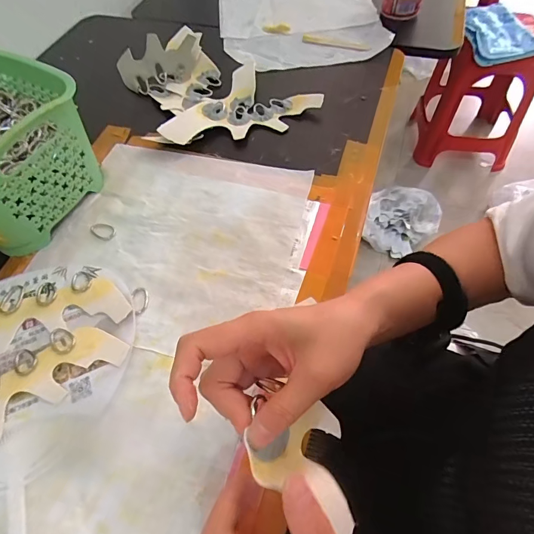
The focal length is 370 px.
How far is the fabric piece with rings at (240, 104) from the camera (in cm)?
50.2
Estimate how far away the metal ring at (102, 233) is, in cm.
41.7
